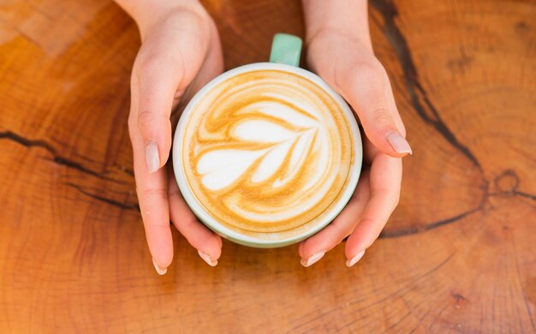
What's the z-distance of the cappuccino cup near (x=268, y=152) from the camera? Use a full sentence.
Answer:
The range from the camera to the cappuccino cup near (x=268, y=152) is 46.8 cm.
Quick one: is the cappuccino cup near (x=268, y=152) under 5 cm wide? Yes or no?
Answer:
no
I want to know how far the cappuccino cup near (x=268, y=152) is from the ceramic mug near (x=276, y=62). Use a full sentence.
Answer:
The direct distance between the cappuccino cup near (x=268, y=152) and the ceramic mug near (x=276, y=62) works out to 5.8 cm.
What's the ceramic mug near (x=276, y=62)'s width? Use a full sentence.
Answer:
The ceramic mug near (x=276, y=62) is approximately 10.3 cm in width.
What distance separates the ceramic mug near (x=276, y=62) from the camera? Use a full sentence.
Answer:
The depth of the ceramic mug near (x=276, y=62) is 49.5 cm.
